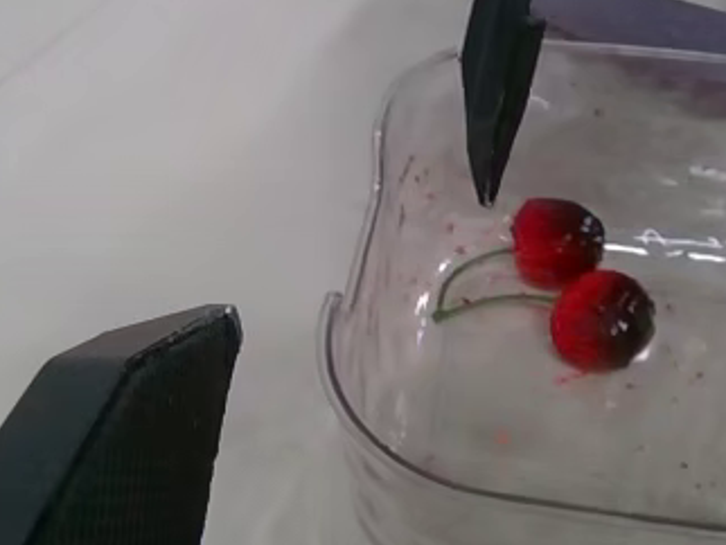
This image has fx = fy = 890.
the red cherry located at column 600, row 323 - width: 32 mm
